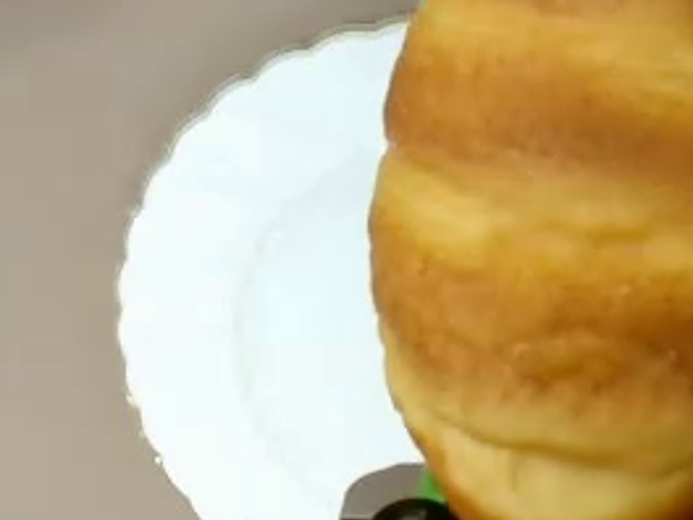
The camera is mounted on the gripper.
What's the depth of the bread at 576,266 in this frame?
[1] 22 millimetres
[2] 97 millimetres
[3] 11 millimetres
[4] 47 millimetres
[2]
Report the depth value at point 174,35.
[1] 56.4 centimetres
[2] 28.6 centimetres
[2]
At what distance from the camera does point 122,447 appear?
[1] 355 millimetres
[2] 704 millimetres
[1]
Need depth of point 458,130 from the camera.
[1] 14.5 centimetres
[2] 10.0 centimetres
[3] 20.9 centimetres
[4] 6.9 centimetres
[2]
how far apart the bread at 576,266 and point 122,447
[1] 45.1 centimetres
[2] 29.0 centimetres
[2]
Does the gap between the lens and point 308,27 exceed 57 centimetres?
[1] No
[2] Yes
[1]
